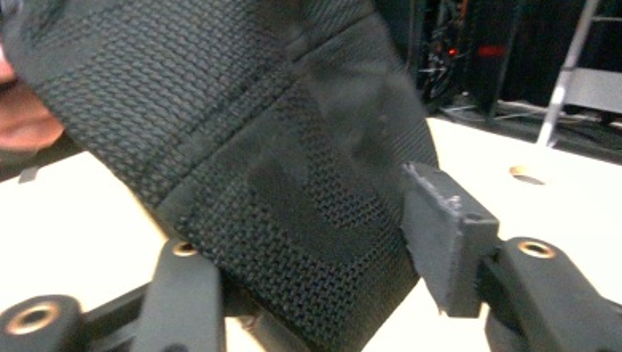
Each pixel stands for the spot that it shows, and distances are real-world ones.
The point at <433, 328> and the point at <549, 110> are 162.6 centimeters apart.
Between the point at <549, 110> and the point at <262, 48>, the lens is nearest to the point at <262, 48>.
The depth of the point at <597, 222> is 35.9 centimeters.
